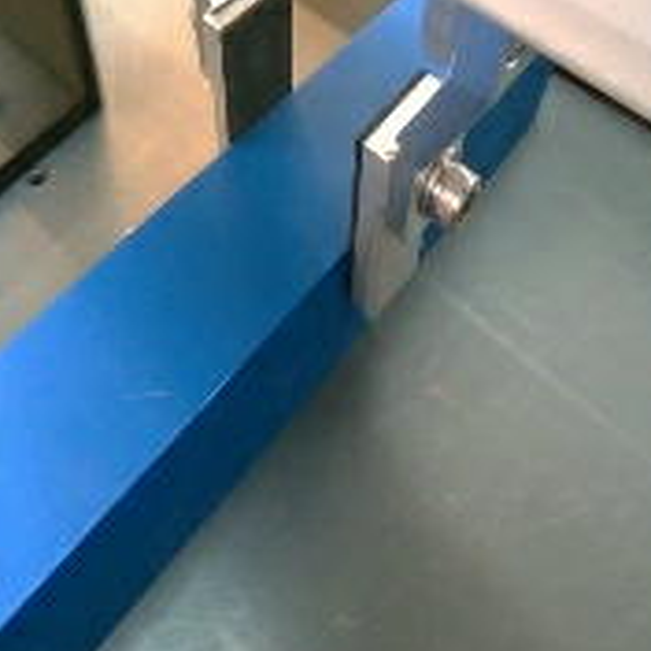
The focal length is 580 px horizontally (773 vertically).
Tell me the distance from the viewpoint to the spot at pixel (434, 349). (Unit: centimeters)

approximately 16.5 centimeters

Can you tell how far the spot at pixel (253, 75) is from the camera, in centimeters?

approximately 14.1 centimeters

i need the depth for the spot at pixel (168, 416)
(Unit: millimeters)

approximately 107 millimeters

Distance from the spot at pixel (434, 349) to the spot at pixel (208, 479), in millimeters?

approximately 71 millimeters

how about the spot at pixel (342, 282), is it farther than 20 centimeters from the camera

no

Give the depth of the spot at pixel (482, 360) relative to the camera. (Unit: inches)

approximately 6.5 inches

